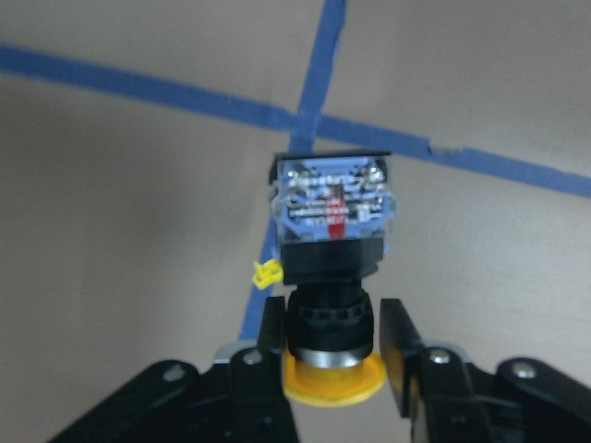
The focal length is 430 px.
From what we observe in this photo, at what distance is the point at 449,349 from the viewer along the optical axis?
11.6 centimetres

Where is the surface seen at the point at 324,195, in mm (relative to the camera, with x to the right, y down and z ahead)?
(6, -7, 122)

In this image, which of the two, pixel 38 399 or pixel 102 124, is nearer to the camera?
pixel 102 124

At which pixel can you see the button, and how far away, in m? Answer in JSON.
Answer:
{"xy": [331, 309], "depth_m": 0.131}

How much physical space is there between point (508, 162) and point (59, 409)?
23.8cm

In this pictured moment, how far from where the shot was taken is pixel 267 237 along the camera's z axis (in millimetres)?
189

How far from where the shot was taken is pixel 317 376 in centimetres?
13.3

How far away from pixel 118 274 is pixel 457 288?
160 mm

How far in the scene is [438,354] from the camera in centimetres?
11.2

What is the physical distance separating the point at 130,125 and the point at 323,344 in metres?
0.107

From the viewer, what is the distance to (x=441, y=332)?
225 mm

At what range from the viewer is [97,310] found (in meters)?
0.188

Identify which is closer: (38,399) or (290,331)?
(290,331)

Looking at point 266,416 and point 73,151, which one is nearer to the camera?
point 266,416

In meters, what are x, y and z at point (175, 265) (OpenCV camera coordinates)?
(-0.055, 0.020, 0.187)

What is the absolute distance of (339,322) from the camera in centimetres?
13.0

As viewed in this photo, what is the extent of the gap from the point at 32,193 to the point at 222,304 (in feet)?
0.291

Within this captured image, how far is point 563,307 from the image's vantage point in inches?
9.19
